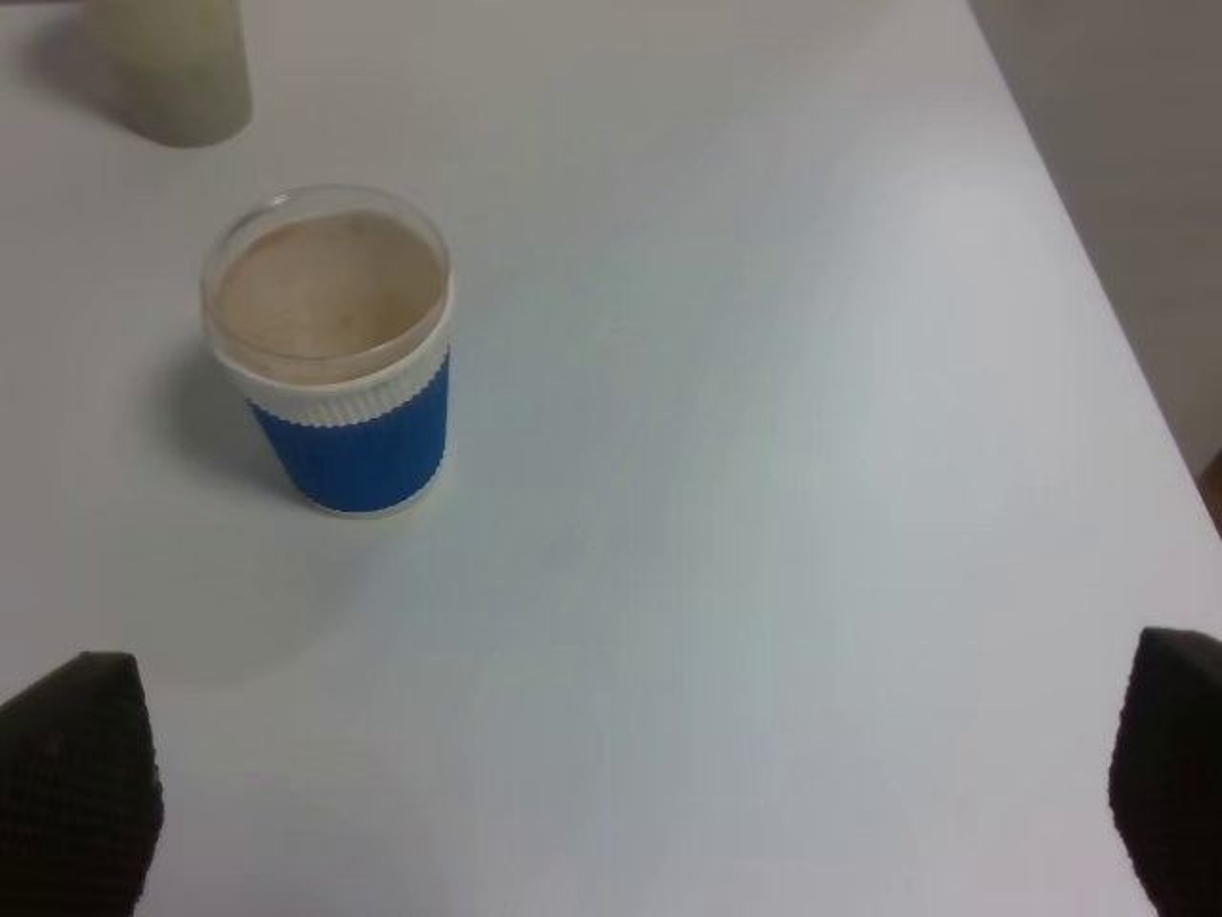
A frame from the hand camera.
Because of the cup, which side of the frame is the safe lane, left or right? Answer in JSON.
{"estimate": "right"}
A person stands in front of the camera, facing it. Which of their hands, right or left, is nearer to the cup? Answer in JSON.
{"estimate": "right"}
